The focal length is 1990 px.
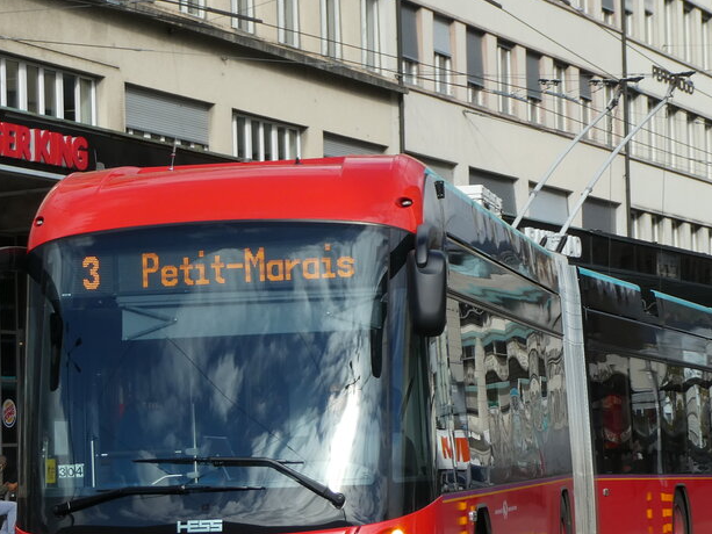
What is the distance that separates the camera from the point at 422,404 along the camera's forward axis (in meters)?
11.1

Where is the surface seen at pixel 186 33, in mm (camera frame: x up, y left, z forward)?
(3846, 2787, 32759)

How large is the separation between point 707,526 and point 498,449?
9219mm

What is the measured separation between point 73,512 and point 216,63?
23.3 metres

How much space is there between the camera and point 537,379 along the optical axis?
15.3 metres

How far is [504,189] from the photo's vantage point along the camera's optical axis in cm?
4547

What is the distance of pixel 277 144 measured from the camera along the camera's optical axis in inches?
1419

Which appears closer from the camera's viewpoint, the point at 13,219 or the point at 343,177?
the point at 343,177

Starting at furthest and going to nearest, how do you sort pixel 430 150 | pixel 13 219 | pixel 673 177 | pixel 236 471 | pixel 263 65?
pixel 673 177, pixel 430 150, pixel 263 65, pixel 13 219, pixel 236 471

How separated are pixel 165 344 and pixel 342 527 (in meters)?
1.42

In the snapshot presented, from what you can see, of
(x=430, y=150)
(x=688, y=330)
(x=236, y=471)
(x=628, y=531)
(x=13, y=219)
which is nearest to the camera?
(x=236, y=471)

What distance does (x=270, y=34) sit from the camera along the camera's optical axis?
117 ft

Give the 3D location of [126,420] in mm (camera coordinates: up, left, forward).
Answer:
(-842, 1258, 10860)

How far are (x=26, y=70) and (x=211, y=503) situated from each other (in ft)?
62.5

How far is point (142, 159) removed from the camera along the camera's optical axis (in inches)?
1055

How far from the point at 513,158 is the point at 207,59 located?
1399 centimetres

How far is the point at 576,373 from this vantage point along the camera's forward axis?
17.4m

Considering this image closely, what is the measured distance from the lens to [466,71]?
43616mm

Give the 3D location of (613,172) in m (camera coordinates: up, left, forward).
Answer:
(2.43, -6.62, 51.46)

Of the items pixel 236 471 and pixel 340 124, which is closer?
pixel 236 471

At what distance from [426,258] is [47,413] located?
2282 mm

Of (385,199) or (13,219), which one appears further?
(13,219)

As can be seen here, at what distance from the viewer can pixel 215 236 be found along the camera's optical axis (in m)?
11.2
